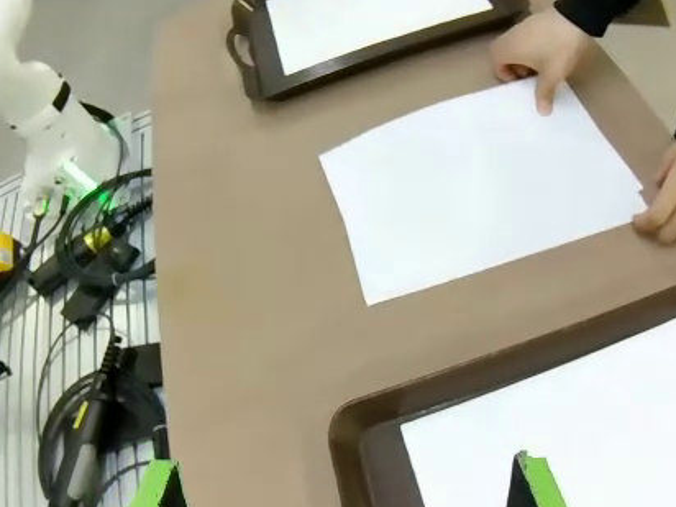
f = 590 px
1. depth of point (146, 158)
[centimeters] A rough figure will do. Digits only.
99
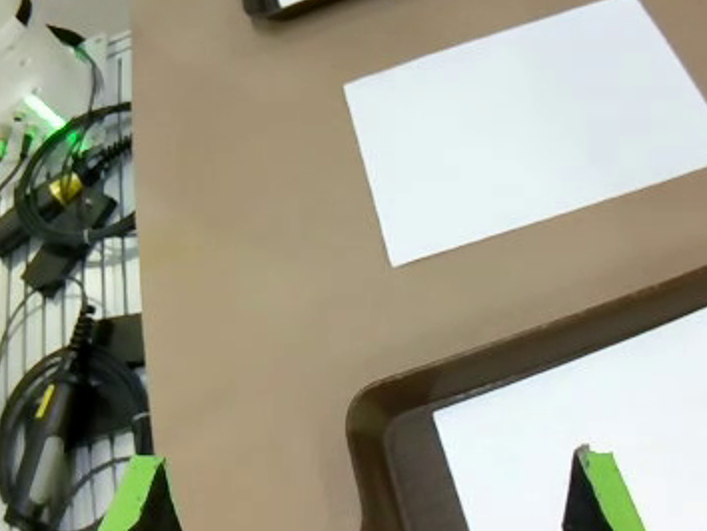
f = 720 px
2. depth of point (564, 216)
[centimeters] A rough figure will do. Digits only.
55
